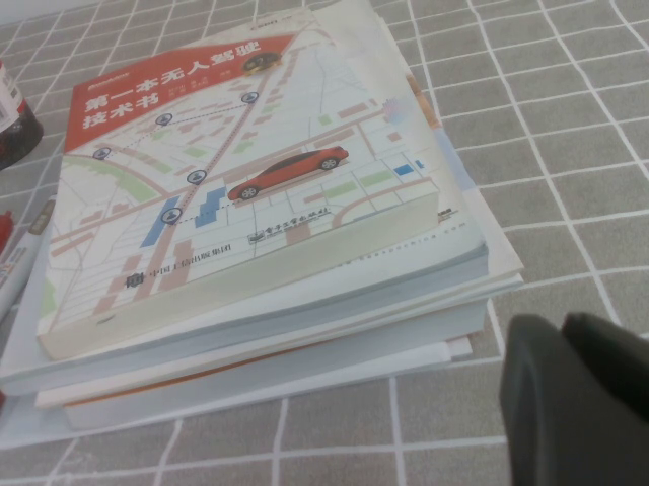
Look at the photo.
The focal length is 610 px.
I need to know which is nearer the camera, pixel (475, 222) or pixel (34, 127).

Pixel (475, 222)

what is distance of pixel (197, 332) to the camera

Approximately 10.0 inches

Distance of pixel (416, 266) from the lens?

Approximately 9.7 inches

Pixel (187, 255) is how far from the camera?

Approximately 10.6 inches

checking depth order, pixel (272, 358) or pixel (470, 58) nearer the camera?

Pixel (272, 358)

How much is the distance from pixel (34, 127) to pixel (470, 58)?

Approximately 13.7 inches

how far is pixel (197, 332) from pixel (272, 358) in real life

Approximately 1.4 inches

